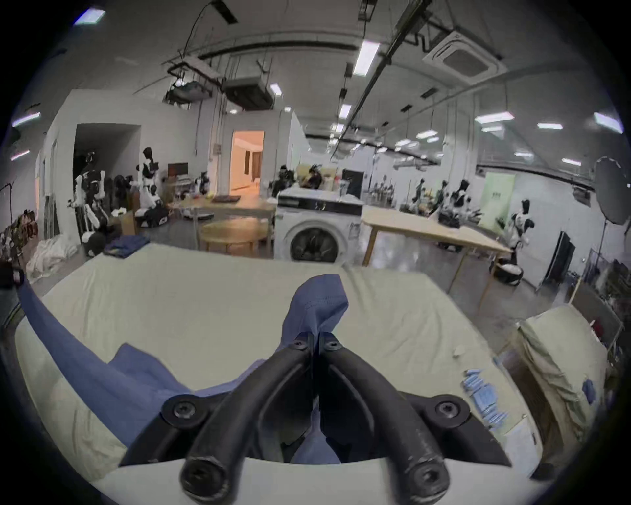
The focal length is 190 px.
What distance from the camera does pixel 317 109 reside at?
21.636 feet

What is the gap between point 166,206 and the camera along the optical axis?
2921mm

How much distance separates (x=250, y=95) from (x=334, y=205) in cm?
501.3

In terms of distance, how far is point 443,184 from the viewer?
4.060 metres

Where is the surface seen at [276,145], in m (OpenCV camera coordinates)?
(-1.233, -3.406, 5.261)

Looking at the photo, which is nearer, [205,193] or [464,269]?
[464,269]

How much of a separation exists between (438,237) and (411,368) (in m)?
1.140

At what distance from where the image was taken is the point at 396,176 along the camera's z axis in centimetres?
667.1

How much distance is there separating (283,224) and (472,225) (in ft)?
13.437

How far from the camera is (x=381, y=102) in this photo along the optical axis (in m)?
6.225

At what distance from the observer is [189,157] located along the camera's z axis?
445.1cm

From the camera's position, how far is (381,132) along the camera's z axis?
684.8 cm

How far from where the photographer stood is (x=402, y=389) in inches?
13.35

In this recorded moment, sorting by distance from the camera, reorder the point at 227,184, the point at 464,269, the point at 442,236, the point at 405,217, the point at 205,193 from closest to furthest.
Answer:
the point at 442,236
the point at 405,217
the point at 464,269
the point at 205,193
the point at 227,184

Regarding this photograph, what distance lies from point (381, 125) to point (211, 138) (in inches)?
271.59

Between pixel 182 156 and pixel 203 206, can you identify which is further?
pixel 182 156

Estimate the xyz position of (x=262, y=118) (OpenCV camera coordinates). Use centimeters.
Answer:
(-170.9, -430.2, 486.0)

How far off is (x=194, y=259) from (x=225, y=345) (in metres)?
0.567

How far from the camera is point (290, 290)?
0.690 meters

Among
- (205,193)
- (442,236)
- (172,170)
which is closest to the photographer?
(442,236)

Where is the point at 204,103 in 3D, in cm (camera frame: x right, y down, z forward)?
(-345.4, -466.1, 392.1)

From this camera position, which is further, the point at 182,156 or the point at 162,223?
the point at 182,156

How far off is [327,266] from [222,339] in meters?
0.596
